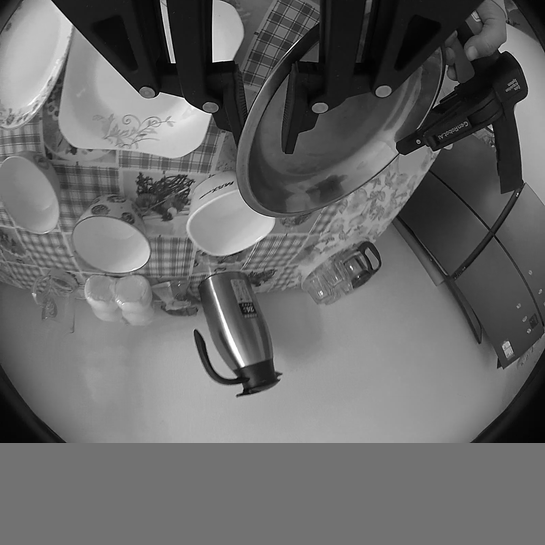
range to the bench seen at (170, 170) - 24.5 centimetres
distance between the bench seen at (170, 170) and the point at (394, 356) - 97.5 centimetres
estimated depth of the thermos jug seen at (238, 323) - 36.7 centimetres
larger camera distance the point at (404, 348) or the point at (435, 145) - the point at (404, 348)
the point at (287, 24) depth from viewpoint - 17.1 centimetres
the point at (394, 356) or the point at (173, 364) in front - the point at (173, 364)
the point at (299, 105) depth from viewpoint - 7.8 centimetres
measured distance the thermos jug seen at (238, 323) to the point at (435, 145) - 42.7 centimetres
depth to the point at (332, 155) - 20.7 centimetres
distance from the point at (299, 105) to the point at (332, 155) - 14.0 centimetres
